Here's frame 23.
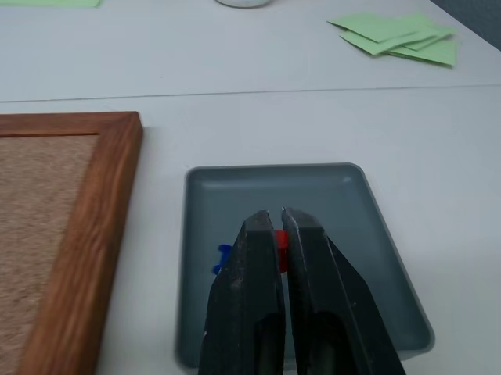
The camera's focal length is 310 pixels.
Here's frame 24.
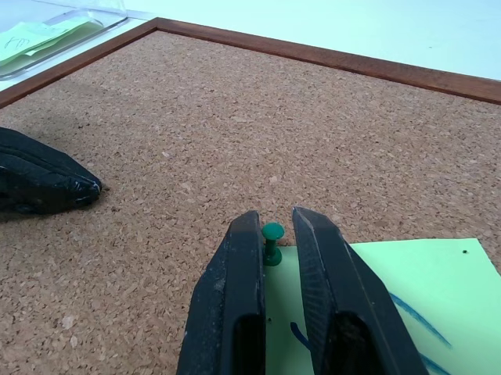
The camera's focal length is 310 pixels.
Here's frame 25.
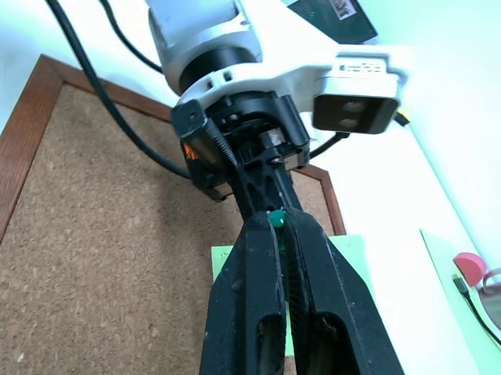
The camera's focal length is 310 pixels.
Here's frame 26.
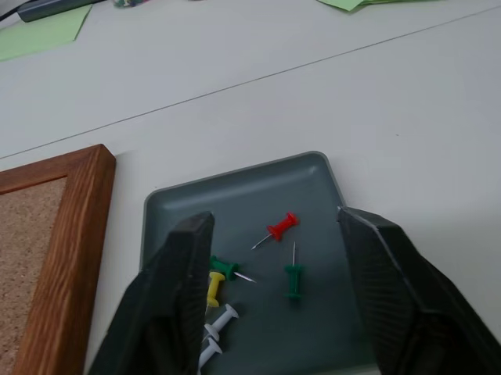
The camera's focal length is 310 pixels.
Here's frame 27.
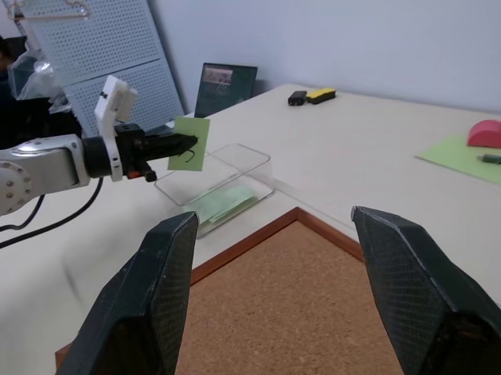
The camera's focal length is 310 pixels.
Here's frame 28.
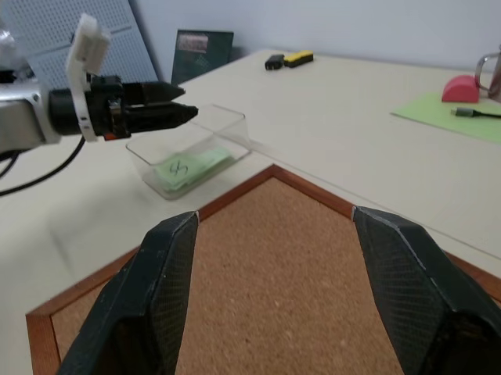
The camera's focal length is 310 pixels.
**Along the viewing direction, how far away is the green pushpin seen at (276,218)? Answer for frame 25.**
The camera is 9.0 centimetres from the green pushpin seen at (276,218).

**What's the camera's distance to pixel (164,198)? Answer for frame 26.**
I'd say 17.4 centimetres.

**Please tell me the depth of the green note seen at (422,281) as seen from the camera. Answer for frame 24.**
Depth: 9.1 centimetres.

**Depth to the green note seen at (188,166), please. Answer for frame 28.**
It's 39.9 centimetres away.

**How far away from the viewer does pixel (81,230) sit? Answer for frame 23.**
Roughly 13.8 centimetres.

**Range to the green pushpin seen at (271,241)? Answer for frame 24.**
It's about 9.5 centimetres away.

